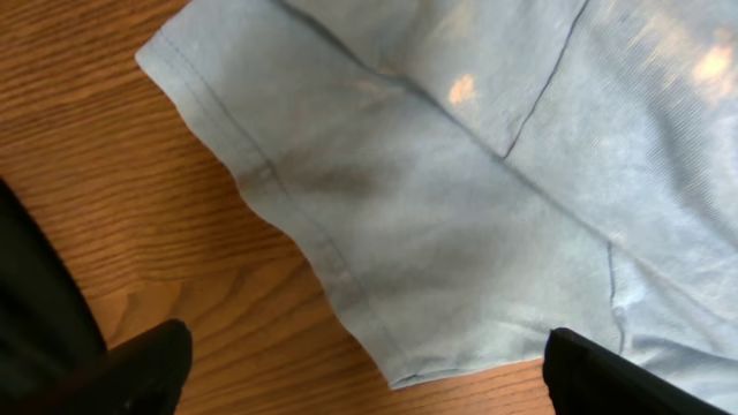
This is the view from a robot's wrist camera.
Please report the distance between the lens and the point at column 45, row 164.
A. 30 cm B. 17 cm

B

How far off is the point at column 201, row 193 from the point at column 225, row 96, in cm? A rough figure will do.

4 cm

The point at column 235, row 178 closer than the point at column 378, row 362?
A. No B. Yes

B

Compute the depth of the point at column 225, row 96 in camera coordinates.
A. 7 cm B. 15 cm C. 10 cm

B

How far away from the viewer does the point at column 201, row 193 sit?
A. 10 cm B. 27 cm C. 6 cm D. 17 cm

D

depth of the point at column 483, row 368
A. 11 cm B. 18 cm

B

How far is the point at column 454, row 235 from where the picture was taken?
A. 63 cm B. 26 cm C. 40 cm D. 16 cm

D

